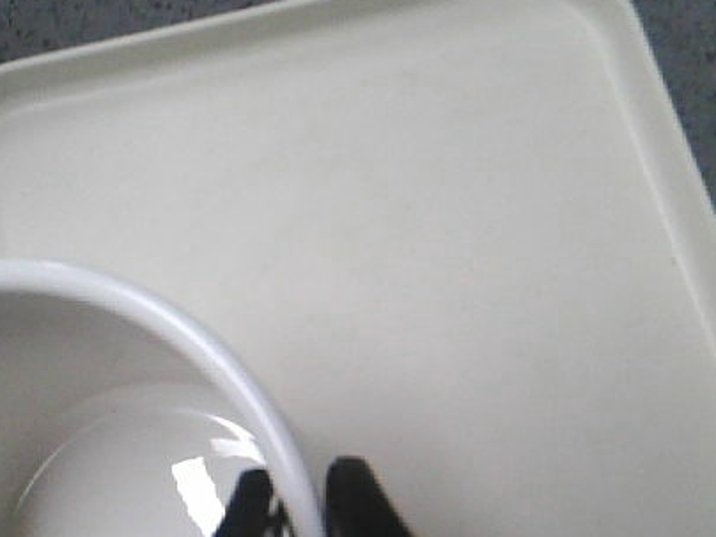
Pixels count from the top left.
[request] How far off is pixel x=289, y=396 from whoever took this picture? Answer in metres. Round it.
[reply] The depth is 0.25 meters.
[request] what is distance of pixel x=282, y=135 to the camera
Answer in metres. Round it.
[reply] I'd estimate 0.27 meters.
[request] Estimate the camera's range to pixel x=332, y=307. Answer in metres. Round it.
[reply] Around 0.26 meters.
